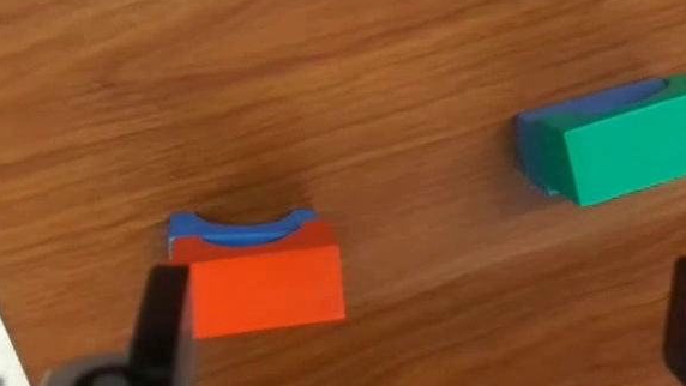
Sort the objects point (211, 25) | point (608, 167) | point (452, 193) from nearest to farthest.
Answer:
point (608, 167) < point (211, 25) < point (452, 193)

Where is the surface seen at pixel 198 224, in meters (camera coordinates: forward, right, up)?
(0.349, -0.058, -0.013)

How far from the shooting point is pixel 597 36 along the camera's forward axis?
360 mm

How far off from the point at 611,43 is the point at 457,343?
0.464ft

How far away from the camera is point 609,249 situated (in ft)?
1.266

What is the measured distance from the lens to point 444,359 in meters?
0.392

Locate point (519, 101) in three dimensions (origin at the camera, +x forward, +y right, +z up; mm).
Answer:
(364, 72, 37)

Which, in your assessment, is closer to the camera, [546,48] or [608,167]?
[608,167]

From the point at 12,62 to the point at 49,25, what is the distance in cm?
2.1

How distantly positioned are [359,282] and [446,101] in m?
0.085

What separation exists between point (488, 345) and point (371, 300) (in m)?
0.058

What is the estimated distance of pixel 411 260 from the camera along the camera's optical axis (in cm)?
37.8

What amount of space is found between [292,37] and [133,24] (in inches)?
2.44

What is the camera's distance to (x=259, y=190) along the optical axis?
36.1 centimetres

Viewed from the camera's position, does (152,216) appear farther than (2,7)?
Yes

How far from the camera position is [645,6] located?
35.9cm

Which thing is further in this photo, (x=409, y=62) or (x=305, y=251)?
(x=409, y=62)

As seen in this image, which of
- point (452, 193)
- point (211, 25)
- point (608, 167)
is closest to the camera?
point (608, 167)

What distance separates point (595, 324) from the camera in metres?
0.395

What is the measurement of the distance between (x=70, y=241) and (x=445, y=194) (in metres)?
0.157

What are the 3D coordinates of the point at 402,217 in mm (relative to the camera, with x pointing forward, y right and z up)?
(372, 25, -10)

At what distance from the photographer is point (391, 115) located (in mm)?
359

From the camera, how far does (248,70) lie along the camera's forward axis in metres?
0.348
